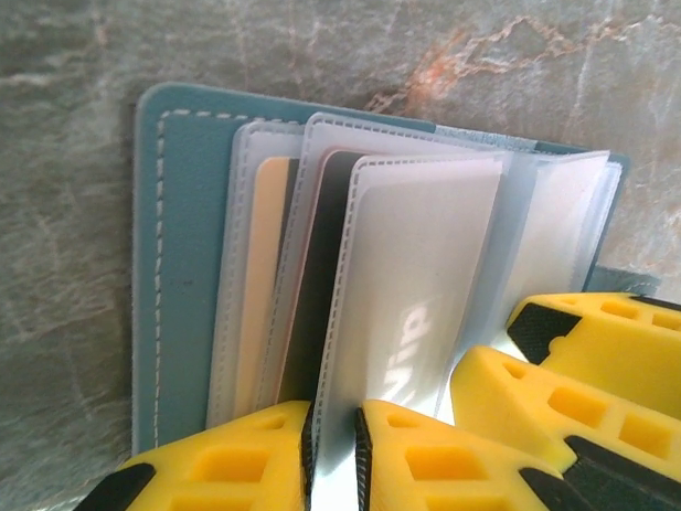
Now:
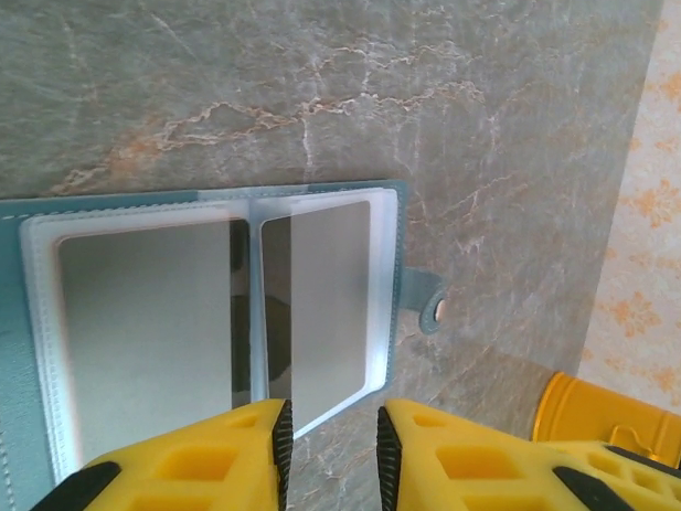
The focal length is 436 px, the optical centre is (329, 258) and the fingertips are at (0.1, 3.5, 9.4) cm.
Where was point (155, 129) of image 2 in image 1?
[457, 47]
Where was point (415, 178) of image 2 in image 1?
[658, 132]
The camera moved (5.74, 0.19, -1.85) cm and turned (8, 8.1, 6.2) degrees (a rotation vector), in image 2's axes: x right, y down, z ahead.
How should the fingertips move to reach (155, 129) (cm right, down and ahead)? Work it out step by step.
In image 1: (457, 47)
Lens distortion: small
With the camera's turn undone = (457, 47) rotated by (-8, -8.1, -6.2) degrees = (369, 114)
Shift in x = 369 - 155 = 214 px
Pixels from centre = 369 - 329 = 40 px
Depth = (focal length · move right - pixels from centre · move ahead) / shift = (436 · 5.74 - 40 · (-1.85)) / 214 = (2502.64 - (-74)) / 214 = 2576.64 / 214 = 12.0 cm
Right of the camera = (x - centre x) · depth / focal length = (155 - 329) · 12.0 / 436 = -4.8 cm
Down from the camera = (y - centre y) · depth / focal length = (129 - 258) · 12.0 / 436 = -3.6 cm
Offset = (right, down, depth) - fingertips = (-4.8, -3.6, 12.0) - (0.1, 3.5, 9.4) = (-4.9, -7.1, 2.6) cm
Would the fingertips close on that exact spot? no
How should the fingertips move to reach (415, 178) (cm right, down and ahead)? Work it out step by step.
In image 1: (658, 132)
Lens distortion: small
With the camera's turn undone = (658, 132) rotated by (-8, -8.1, -6.2) degrees = (551, 176)
Shift in x = 551 - 415 = 136 px
Pixels from centre = 551 - 329 = 222 px
Depth = (focal length · move right - pixels from centre · move ahead) / shift = (436 · 5.74 - 222 · (-1.85)) / 136 = (2502.64 - (-410.7)) / 136 = 2913.34 / 136 = 21.4 cm
Right of the camera = (x - centre x) · depth / focal length = (415 - 329) · 21.4 / 436 = 4.2 cm
Down from the camera = (y - centre y) · depth / focal length = (178 - 258) · 21.4 / 436 = -3.9 cm
Offset = (right, down, depth) - fingertips = (4.2, -3.9, 21.4) - (0.1, 3.5, 9.4) = (4.1, -7.4, 12.0) cm
Would the fingertips close on that exact spot? no
